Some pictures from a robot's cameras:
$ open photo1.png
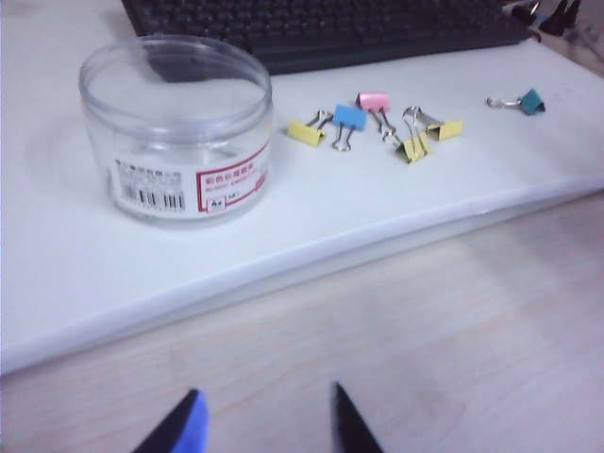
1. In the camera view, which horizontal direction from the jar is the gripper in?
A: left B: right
B
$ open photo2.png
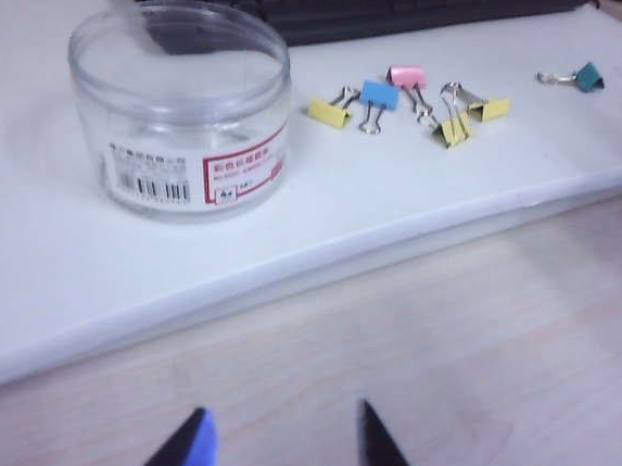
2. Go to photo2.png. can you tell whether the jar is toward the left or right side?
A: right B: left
B
